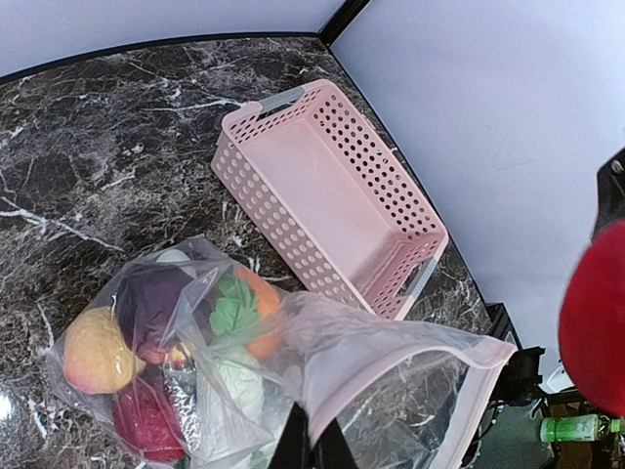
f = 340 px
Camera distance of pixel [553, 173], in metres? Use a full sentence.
Relative to the camera, pixel [553, 173] sits at a depth of 0.482m.
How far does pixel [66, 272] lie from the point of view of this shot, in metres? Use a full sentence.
Seen from the camera, pixel [66, 272] lies at a depth of 0.273m.
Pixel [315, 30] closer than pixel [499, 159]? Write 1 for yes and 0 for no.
0
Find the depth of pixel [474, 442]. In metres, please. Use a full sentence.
Along the camera's viewing axis, pixel [474, 442] is 0.461m out.
